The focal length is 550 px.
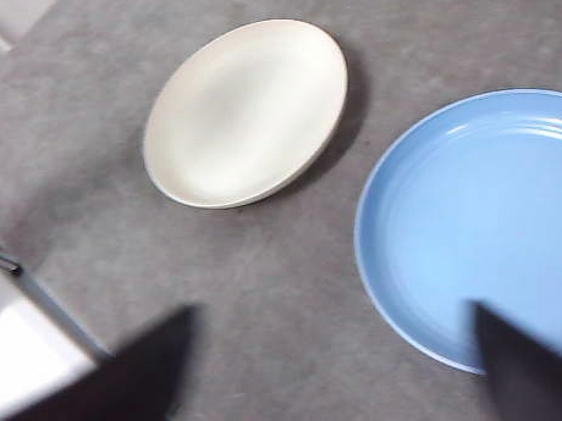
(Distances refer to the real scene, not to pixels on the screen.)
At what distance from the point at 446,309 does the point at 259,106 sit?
0.26 metres

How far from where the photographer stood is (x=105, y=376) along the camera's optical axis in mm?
93

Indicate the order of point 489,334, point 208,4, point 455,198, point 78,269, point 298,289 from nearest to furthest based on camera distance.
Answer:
1. point 489,334
2. point 455,198
3. point 298,289
4. point 78,269
5. point 208,4

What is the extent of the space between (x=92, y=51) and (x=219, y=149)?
27.3cm

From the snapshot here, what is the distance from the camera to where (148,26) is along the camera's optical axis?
2.147 feet

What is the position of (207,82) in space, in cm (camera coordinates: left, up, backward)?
(7.3, 12.7, -55.0)

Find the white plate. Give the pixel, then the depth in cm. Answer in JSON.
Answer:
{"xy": [248, 112], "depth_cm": 51.6}

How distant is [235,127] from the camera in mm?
516

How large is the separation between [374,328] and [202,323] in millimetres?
140

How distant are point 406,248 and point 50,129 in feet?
1.47

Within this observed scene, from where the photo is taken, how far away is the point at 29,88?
700mm

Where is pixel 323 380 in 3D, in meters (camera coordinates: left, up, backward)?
(-0.029, -0.114, -0.376)

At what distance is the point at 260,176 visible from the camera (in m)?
0.47

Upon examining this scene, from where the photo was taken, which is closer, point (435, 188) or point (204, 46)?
point (435, 188)

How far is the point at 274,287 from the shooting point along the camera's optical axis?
42.4cm

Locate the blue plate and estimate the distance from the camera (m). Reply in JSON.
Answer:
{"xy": [522, 223], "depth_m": 0.355}

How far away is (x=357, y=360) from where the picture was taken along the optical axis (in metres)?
0.37

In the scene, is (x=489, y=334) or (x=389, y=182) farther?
(x=389, y=182)

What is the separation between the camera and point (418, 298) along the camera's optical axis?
36.2 cm
